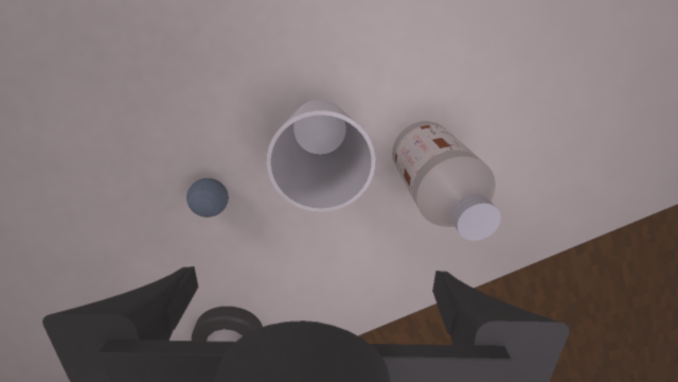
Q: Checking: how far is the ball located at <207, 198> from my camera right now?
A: 13 in.
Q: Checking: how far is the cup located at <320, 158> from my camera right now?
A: 13 in.
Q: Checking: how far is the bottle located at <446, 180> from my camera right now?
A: 10 in.
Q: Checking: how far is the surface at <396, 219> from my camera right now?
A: 15 in.
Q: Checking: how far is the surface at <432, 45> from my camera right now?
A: 12 in.
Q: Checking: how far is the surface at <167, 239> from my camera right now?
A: 15 in.
